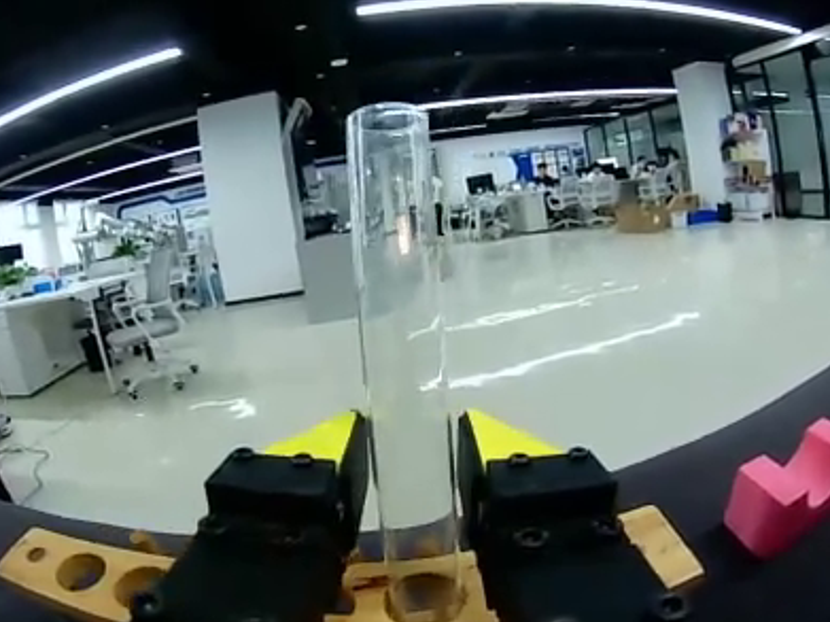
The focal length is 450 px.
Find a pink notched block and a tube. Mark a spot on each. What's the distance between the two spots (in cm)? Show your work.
Pink notched block: at (761, 489), depth ≈ 14.3 cm
Tube: at (389, 134), depth ≈ 9.8 cm
Difference across the image ≈ 21.5 cm
Depth difference = 14.3 - 9.8 = 4.5 cm
Straight-line distance = √(difference across the image² + depth difference²) = √(21.5² + 4.5²) = 22.0 cm
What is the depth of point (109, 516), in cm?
116.8
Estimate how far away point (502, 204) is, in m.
5.493
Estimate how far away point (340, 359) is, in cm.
282.1
